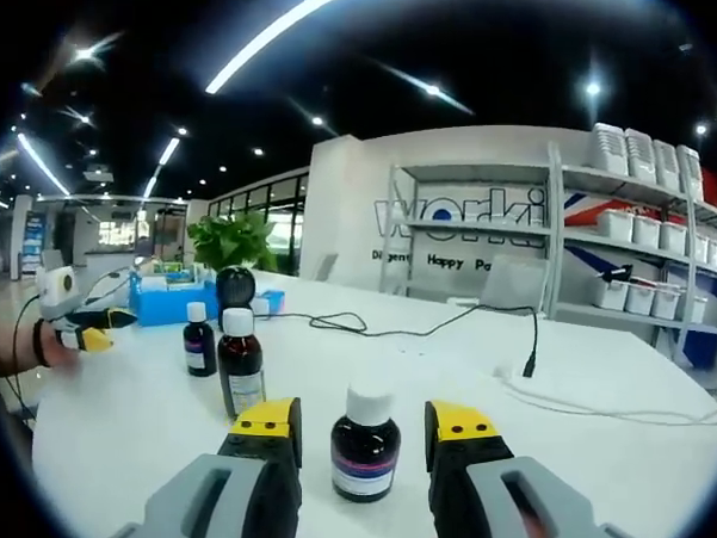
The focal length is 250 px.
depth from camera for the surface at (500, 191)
2.2 meters
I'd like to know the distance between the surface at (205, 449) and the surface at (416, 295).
2.7 meters
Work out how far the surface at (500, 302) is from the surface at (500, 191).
1.3 meters
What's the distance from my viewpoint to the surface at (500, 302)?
1.5 meters
